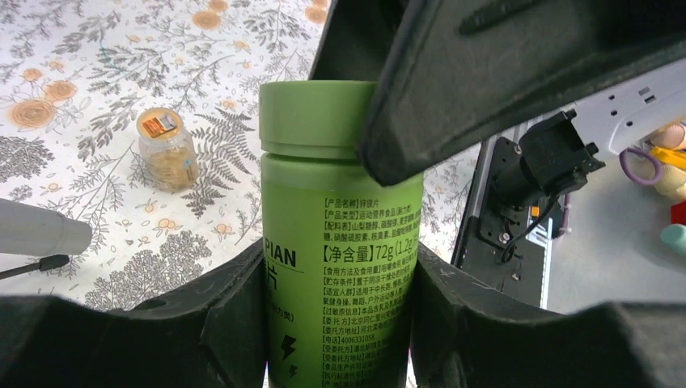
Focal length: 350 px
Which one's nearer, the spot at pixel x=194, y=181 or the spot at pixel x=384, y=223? Closer: the spot at pixel x=384, y=223
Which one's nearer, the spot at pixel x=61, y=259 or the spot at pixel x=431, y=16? Closer: the spot at pixel x=431, y=16
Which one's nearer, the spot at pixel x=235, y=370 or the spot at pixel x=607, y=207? Closer: the spot at pixel x=235, y=370
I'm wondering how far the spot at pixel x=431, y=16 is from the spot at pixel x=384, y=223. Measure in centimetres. That's roughly 5 cm.
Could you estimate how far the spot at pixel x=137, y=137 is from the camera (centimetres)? I'd say 41 cm.
